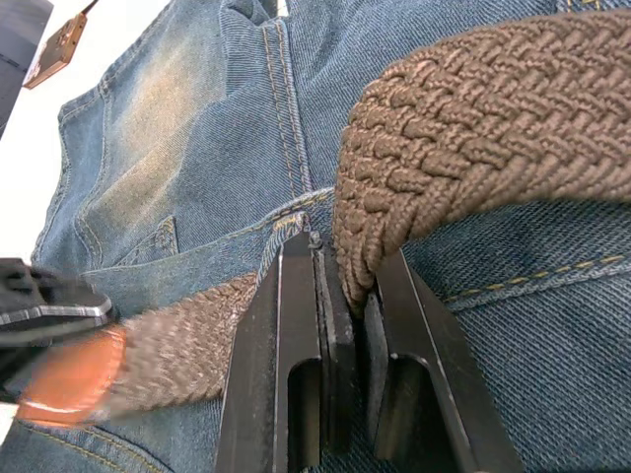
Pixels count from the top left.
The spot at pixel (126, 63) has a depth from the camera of 334 mm.
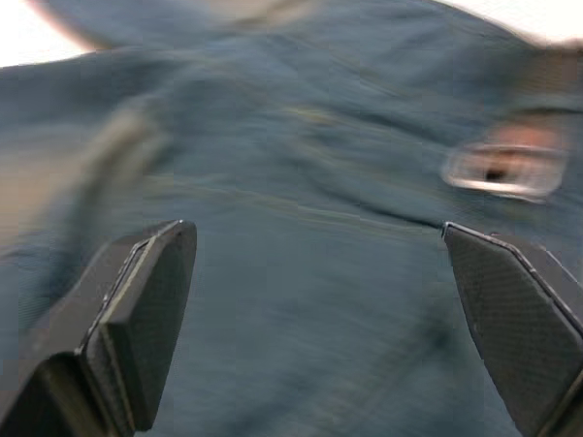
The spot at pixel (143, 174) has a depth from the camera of 253 mm.
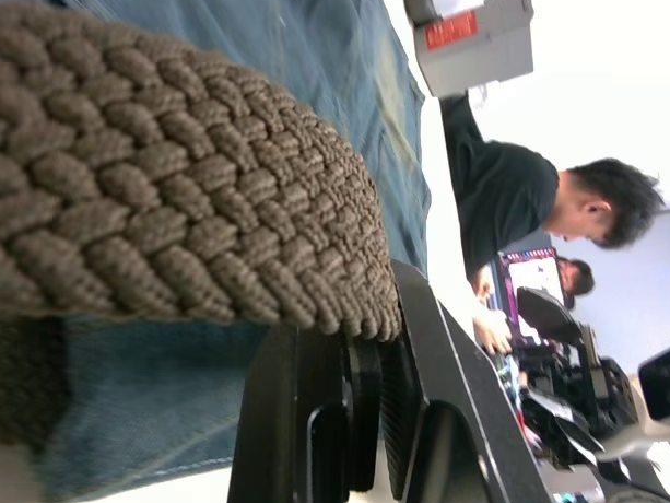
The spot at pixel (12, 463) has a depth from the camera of 102 mm.
